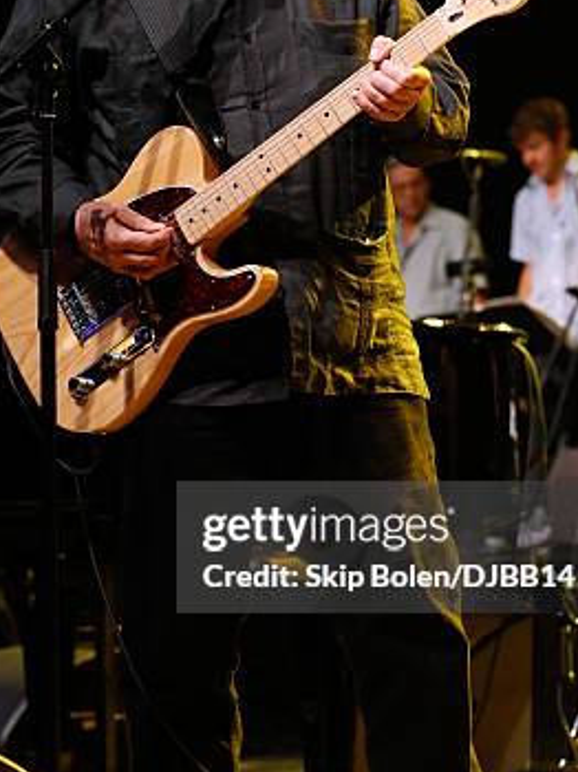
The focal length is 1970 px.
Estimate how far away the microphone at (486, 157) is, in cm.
974.2
